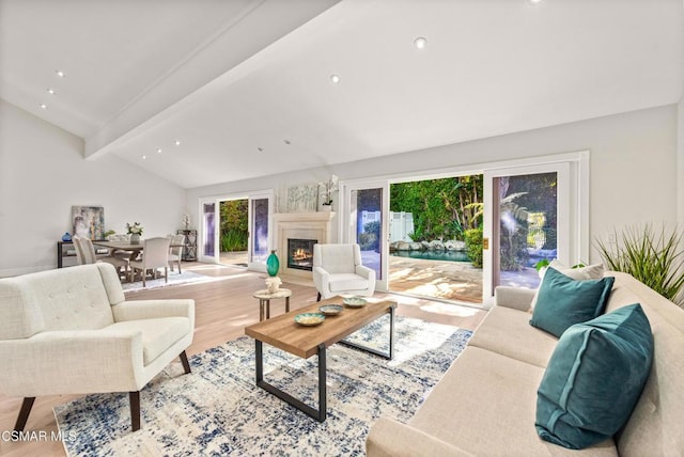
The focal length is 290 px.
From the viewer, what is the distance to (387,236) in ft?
16.2

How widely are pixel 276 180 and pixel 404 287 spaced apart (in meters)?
3.77

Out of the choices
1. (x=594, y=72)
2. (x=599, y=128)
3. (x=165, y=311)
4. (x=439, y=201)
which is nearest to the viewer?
(x=165, y=311)

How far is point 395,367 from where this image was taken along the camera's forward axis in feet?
7.44

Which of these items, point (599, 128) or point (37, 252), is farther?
point (37, 252)

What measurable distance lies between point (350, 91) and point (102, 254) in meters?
6.28

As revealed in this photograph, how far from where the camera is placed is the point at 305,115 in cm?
430

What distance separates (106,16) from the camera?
3162 mm

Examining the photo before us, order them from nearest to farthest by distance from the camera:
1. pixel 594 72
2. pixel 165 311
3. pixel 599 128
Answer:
pixel 165 311, pixel 594 72, pixel 599 128

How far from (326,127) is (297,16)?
2.12m

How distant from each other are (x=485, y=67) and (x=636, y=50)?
1.13 meters

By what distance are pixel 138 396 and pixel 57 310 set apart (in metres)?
0.77

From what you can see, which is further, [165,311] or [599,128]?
[599,128]

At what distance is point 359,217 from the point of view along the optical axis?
17.4 ft

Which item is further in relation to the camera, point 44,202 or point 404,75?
point 44,202

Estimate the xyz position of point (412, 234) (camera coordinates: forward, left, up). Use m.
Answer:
(10.69, -2.59, -0.22)

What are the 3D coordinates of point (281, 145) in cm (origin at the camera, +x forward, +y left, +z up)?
(539, 113, 155)

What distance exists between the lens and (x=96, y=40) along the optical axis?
3.58 meters

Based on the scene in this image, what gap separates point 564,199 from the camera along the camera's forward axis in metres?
3.40

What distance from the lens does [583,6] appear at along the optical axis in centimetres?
215

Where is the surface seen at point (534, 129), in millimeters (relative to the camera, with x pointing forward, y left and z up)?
(3535, -2364, 1211)

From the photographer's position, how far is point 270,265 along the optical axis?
115 inches

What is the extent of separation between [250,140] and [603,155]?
17.1ft
